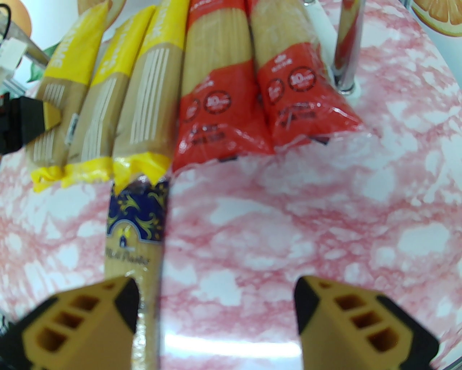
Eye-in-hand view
Would moving the gripper left in the camera's view bring it closer to the yellow spaghetti pack @ (90, 152)?
A. no
B. yes
Answer: B
Suppose the red pack @ (222, 118) stays put and the yellow spaghetti pack @ (90, 152) gets nudged away from it. Seen from the camera, does the yellow spaghetti pack @ (90, 152) slide left or right?
A. right
B. left
Answer: B
